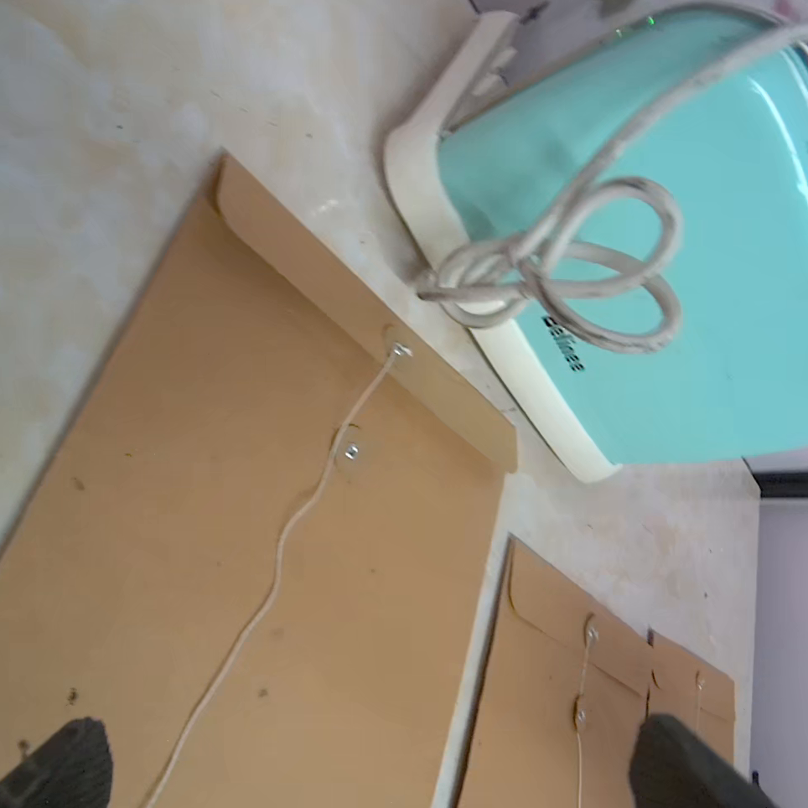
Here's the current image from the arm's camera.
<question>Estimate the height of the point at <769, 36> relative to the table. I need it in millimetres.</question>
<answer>166 mm</answer>
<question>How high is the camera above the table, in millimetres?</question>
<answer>209 mm</answer>
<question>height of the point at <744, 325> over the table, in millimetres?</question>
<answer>129 mm</answer>
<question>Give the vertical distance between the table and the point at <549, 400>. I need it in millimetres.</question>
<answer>17 mm</answer>
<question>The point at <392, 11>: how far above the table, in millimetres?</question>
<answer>0 mm</answer>
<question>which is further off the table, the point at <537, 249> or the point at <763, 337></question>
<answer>The point at <763, 337></answer>
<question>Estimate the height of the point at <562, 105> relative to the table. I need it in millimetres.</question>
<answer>94 mm</answer>
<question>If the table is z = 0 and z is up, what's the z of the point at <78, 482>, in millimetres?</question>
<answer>0 mm</answer>
